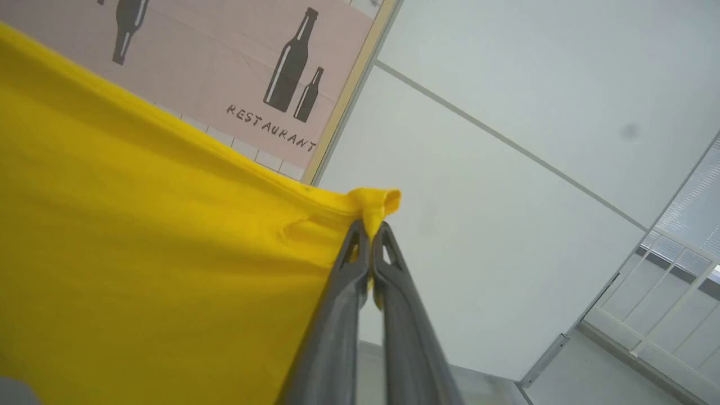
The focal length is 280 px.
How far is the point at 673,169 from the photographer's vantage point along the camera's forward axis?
0.865 m

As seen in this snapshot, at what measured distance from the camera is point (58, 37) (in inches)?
17.27

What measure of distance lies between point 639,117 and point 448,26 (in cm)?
65.2

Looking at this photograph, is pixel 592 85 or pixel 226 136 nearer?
pixel 226 136

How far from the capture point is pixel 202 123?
1.692ft

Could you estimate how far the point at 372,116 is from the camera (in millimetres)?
693

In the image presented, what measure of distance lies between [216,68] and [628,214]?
1.257 metres

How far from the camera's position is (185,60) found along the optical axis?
0.482 metres

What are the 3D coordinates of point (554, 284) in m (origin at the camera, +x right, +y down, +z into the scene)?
(0.695, 0.296, 0.986)

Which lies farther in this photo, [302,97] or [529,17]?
[529,17]

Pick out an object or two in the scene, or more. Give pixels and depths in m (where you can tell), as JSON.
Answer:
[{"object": "garment", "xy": [140, 241]}, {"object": "pale wall", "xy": [505, 197], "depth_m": 0.832}]

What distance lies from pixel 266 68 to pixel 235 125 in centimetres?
12.1

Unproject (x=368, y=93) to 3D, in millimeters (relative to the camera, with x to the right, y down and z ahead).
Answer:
(20, -263, 668)

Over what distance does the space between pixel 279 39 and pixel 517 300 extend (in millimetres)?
1080

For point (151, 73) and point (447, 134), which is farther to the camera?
point (447, 134)

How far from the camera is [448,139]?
74.1 centimetres

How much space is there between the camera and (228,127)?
52.9 cm

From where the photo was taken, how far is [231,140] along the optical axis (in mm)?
528
